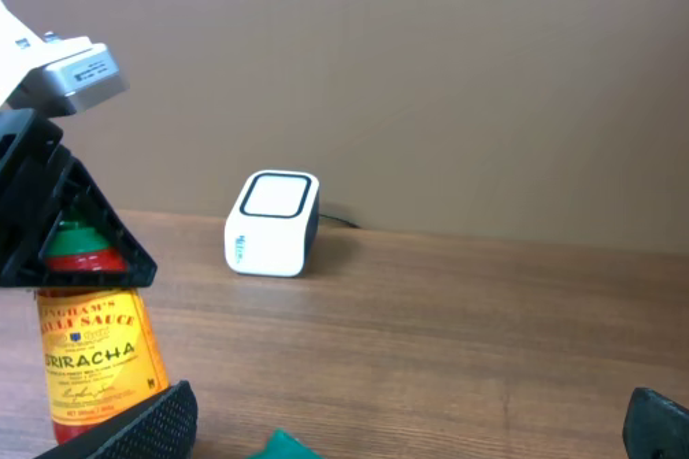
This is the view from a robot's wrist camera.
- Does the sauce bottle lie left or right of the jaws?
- Left
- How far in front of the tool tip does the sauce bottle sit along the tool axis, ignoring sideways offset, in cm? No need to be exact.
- 10 cm
